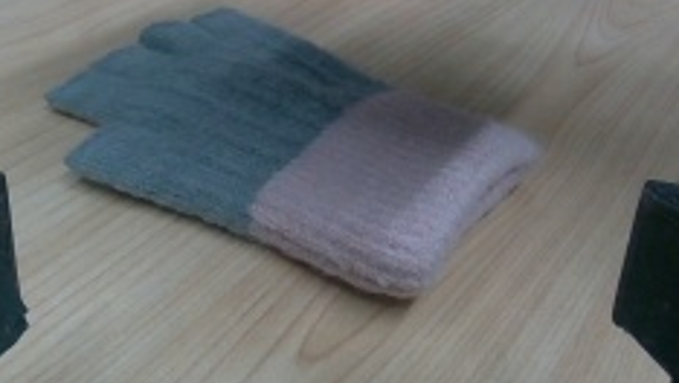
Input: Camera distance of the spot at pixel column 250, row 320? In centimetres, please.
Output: Roughly 15.8 cm.
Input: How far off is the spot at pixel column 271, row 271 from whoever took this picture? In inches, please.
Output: 6.8 in from the camera.
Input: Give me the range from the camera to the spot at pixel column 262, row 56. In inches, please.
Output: 9.4 in, roughly.
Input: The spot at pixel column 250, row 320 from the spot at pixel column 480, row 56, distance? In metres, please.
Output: Roughly 0.168 m.
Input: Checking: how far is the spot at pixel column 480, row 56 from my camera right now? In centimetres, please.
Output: The spot at pixel column 480, row 56 sits about 27.5 cm away.
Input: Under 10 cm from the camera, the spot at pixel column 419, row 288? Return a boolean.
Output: False
